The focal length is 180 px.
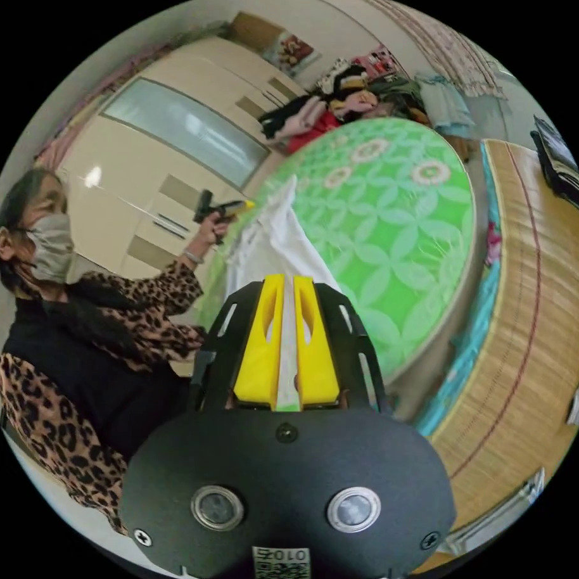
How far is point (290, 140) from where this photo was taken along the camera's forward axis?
3.520 feet

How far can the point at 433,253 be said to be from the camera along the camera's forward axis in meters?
0.194

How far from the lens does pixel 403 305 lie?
204 mm

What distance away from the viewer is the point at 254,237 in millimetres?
641

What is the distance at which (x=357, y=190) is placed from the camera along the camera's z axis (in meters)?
0.355

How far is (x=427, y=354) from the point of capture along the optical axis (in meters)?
0.165

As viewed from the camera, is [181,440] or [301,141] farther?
[301,141]

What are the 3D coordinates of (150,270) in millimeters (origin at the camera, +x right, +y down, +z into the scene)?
(-1005, -149, 1045)

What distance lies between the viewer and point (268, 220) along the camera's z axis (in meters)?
0.598

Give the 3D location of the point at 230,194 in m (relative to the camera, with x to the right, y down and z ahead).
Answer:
(-0.458, -0.739, 1.225)

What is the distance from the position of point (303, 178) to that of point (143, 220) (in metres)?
1.117

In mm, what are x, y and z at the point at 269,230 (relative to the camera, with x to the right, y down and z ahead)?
(-65, -193, 558)

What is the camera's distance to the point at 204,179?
1.084m

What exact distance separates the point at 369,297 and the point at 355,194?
0.257 m

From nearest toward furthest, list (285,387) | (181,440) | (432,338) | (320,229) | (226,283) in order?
(181,440) < (432,338) < (285,387) < (320,229) < (226,283)

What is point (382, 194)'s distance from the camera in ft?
0.977

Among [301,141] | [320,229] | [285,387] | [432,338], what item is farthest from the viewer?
[301,141]

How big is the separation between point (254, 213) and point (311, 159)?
37.0 cm

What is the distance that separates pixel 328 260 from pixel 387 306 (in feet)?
0.502

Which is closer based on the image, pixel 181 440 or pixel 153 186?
pixel 181 440

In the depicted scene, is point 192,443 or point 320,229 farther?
point 320,229

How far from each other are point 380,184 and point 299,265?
0.828 ft
